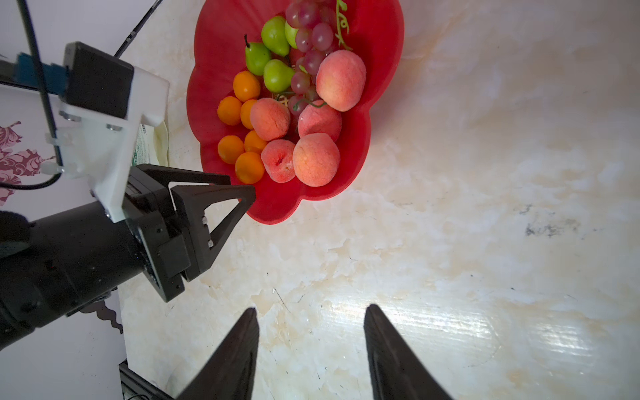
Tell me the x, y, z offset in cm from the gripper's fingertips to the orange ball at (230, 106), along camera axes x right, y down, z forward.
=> (-9.5, -14.4, 17.1)
